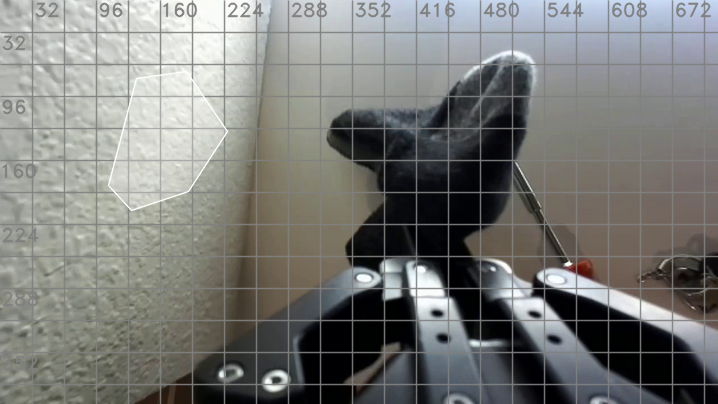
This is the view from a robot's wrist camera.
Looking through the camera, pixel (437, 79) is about 31.9 centimeters away.
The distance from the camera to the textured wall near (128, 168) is 19.3 centimeters.
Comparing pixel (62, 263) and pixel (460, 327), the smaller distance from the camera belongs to pixel (460, 327).
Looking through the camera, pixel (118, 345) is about 19.5 centimeters away.
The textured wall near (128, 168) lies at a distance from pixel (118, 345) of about 8.4 centimeters.
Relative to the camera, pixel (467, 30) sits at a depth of 32.1 centimeters.
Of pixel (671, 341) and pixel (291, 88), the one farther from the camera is pixel (291, 88).
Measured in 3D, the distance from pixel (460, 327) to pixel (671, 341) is 5.0 centimeters.
